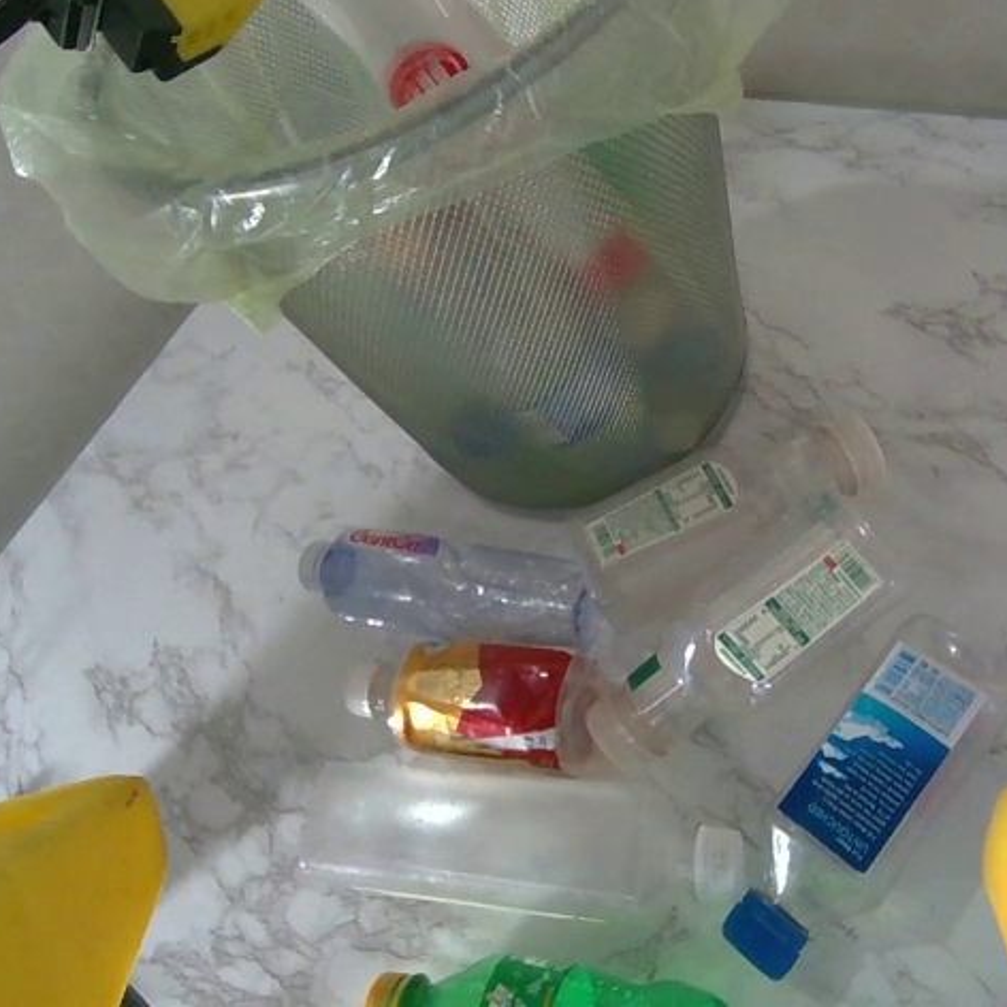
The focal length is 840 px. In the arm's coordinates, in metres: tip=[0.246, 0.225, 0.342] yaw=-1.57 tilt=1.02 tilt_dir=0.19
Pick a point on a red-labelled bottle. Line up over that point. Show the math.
Red-labelled bottle: at (487, 707)
Where the gripper would land: (805, 972)
Gap right in the image ≈ -0.127 m
Gap up in the image ≈ 0.110 m
Image right, in the arm's axes = (cos(yaw), sin(yaw)) = (cos(-1.57), sin(-1.57)) = (0.001, -1.000)
Image up, in the arm's axes = (-sin(yaw), cos(yaw)) = (1.000, 0.001)
Move = gap right · image right + gap up · image up = -0.127 · (0.001, -1.000) + 0.110 · (1.000, 0.001) = (0.110, 0.127) m
Goal = tip + move = (0.246, 0.225) + (0.110, 0.127) = (0.356, 0.352) m
Length of the move = √(0.110² + 0.127²) = 0.168 m
Already lined up (within 0.02 m)? 0.168 ≥ 0.02, so no
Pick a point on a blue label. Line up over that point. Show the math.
Blue label: at (869, 762)
Where the gripper would land: (805, 972)
Gap right in the image ≈ 0.040 m
Gap up in the image ≈ 0.071 m
Image right, in the arm's axes = (cos(yaw), sin(yaw)) = (cos(-1.57), sin(-1.57)) = (0.001, -1.000)
Image up, in the arm's axes = (-sin(yaw), cos(yaw)) = (1.000, 0.001)
Move = gap right · image right + gap up · image up = 0.040 · (0.001, -1.000) + 0.071 · (1.000, 0.001) = (0.071, -0.040) m
Goal = tip + move = (0.246, 0.225) + (0.071, -0.040) = (0.317, 0.185) m
Length of the move = √(0.071² + (-0.040)²) = 0.081 m
Already lined up (within 0.02 m)? 0.081 ≥ 0.02, so no
